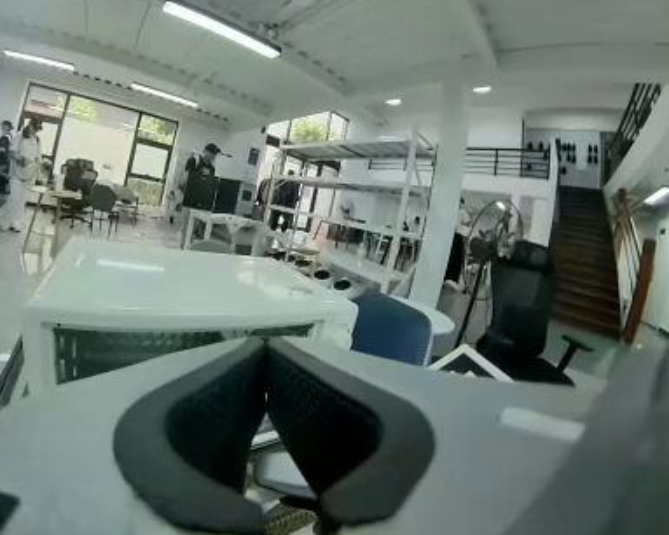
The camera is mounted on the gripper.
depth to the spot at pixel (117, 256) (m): 0.30
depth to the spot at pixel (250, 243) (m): 3.69
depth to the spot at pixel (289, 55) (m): 2.39
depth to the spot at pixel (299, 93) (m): 3.60
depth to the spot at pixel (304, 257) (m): 3.07
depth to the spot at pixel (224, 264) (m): 0.43
